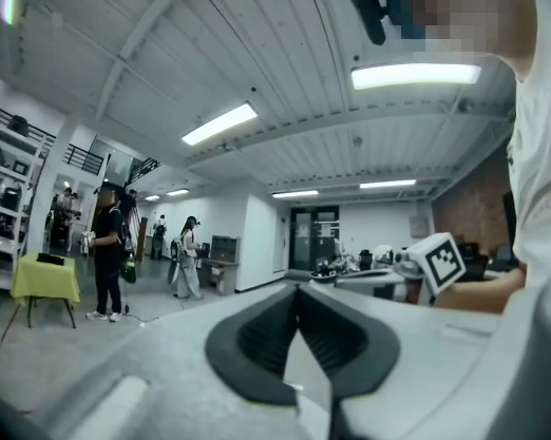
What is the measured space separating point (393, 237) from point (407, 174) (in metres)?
2.092

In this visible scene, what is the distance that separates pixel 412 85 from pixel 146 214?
887.8 centimetres

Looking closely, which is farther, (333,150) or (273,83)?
(333,150)

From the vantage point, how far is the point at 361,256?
4210 mm

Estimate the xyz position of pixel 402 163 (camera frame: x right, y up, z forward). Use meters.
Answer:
(2.795, 1.231, 2.734)

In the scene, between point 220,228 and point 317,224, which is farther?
point 317,224

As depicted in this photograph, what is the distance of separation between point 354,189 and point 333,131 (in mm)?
2429

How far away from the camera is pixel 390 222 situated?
4204 mm

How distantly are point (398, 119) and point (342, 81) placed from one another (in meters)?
0.861

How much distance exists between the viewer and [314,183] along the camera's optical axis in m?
4.069

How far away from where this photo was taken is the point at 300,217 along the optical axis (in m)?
5.270

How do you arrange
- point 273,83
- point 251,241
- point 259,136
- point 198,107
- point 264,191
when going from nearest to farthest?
point 273,83 → point 198,107 → point 259,136 → point 251,241 → point 264,191

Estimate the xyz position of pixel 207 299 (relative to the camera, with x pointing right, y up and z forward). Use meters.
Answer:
(-1.384, -1.606, 2.968)

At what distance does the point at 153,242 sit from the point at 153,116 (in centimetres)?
422.9

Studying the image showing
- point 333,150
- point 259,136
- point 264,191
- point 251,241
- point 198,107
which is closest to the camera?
point 198,107

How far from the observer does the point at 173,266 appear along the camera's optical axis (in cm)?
279.1

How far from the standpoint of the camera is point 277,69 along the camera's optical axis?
1284 millimetres

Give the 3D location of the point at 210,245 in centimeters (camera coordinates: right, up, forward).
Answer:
(-176.7, -70.1, 420.2)

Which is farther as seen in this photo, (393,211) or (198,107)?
(393,211)

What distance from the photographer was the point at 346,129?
83.00 inches

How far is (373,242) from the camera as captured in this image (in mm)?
4354

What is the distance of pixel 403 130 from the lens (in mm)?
1833

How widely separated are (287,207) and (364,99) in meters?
4.224
